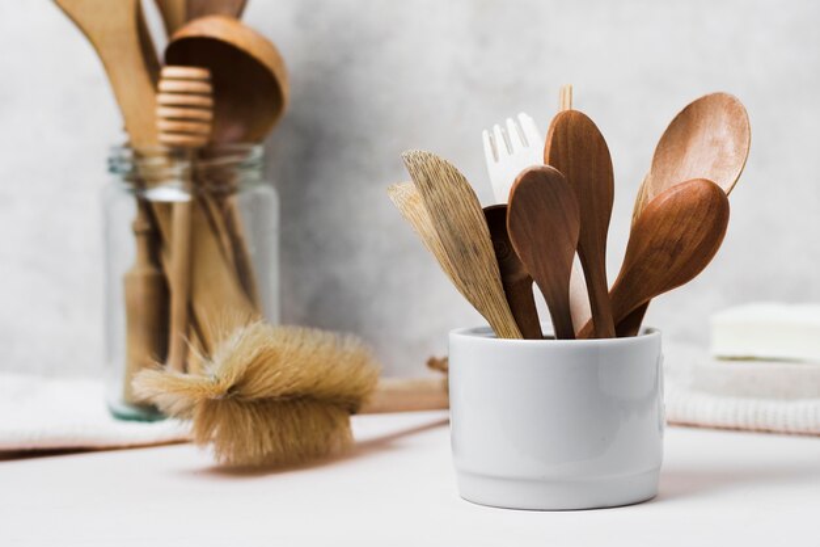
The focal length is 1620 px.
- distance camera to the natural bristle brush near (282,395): 77.9 cm.
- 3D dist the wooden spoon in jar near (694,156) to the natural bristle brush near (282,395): 22.7 cm.
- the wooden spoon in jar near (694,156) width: 3.7 cm.
